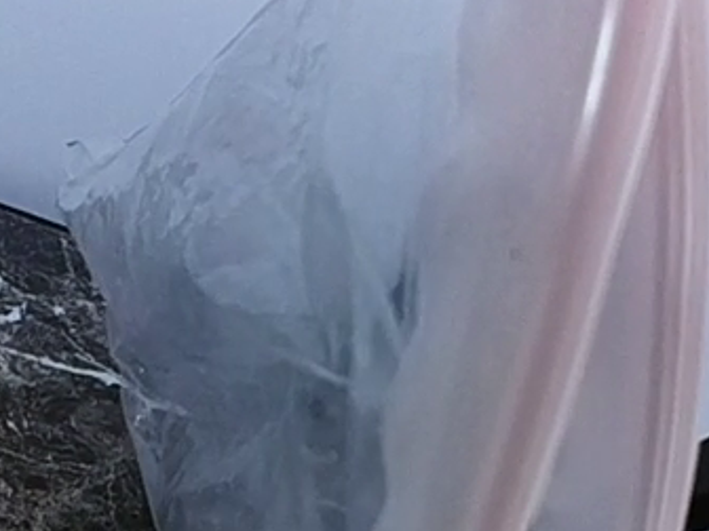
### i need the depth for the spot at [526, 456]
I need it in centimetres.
6.6 centimeters

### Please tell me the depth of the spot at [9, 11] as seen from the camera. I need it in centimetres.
39.6 centimeters

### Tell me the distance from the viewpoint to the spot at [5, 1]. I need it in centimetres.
39.0 centimeters

